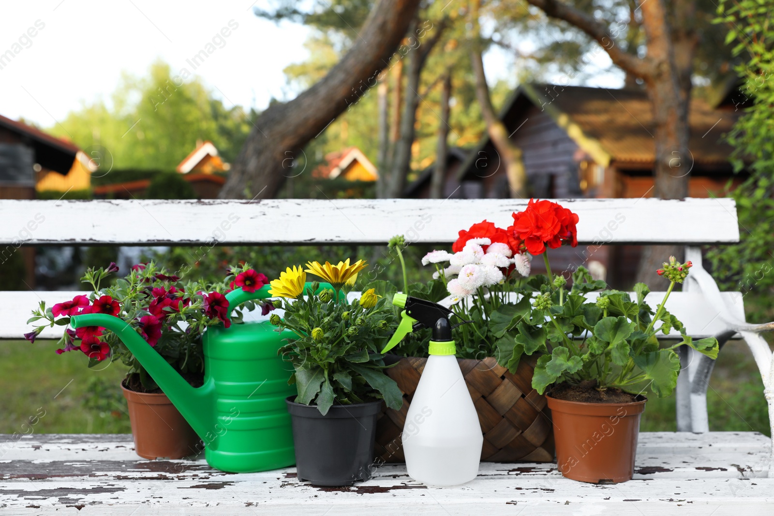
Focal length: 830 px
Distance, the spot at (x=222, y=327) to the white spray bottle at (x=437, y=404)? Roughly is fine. 32 centimetres
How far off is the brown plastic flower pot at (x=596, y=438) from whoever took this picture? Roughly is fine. 110 centimetres
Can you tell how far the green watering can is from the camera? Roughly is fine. 114 centimetres
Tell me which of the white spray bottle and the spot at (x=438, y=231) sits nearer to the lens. the white spray bottle
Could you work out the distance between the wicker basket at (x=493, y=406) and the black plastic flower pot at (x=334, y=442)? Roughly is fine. 24 centimetres
